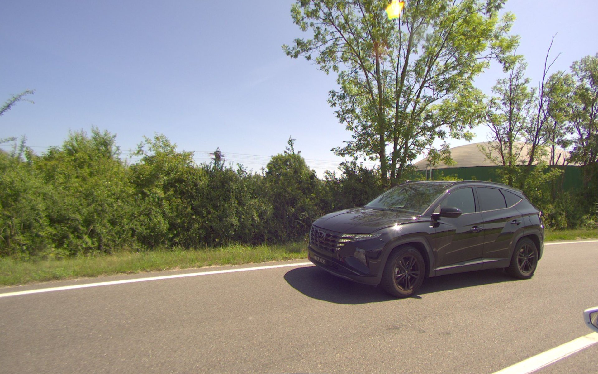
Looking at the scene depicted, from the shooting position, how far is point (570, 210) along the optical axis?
1400 centimetres

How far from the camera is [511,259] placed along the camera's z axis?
17.2 feet

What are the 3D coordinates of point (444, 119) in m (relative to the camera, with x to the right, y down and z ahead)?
(5.30, -2.48, 11.37)

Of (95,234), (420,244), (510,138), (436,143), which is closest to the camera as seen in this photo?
(420,244)

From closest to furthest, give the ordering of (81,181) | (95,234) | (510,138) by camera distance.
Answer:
(95,234) → (81,181) → (510,138)

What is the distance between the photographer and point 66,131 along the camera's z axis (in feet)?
38.9

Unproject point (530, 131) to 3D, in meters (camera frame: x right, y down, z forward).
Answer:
(10.11, -2.45, 13.49)

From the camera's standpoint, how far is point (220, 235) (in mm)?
7650

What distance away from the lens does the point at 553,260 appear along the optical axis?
21.6 feet

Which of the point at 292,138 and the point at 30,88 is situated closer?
the point at 30,88

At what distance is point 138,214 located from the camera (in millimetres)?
7283

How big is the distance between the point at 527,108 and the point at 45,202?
668 inches

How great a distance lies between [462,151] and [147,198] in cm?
3508

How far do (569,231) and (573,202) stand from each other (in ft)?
16.5

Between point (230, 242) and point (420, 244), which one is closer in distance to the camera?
point (420, 244)

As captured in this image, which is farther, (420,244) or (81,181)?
(81,181)

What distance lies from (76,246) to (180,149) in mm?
3906

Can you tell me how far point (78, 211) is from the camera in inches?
260

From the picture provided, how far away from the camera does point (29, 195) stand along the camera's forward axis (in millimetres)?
6471

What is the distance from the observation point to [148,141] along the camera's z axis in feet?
27.3

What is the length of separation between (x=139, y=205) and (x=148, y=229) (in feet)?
2.13

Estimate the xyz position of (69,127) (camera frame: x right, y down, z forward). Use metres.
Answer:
(-9.00, -2.31, 11.90)

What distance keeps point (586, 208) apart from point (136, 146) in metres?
19.2
